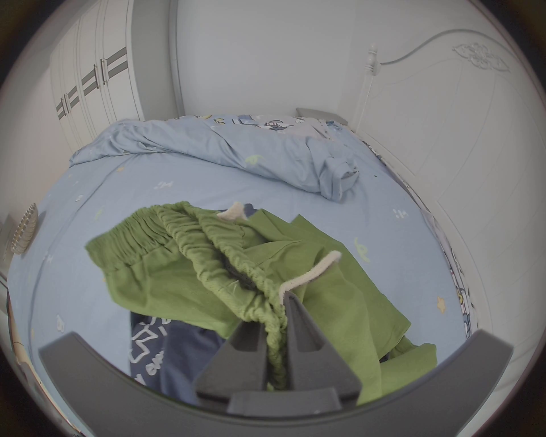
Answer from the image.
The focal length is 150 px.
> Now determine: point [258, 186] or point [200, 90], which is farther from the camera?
point [200, 90]
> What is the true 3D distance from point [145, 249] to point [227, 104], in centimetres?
158.6 cm
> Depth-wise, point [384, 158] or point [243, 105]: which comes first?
point [384, 158]
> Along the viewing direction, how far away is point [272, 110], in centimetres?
119.9 cm
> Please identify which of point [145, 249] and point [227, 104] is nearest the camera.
point [145, 249]
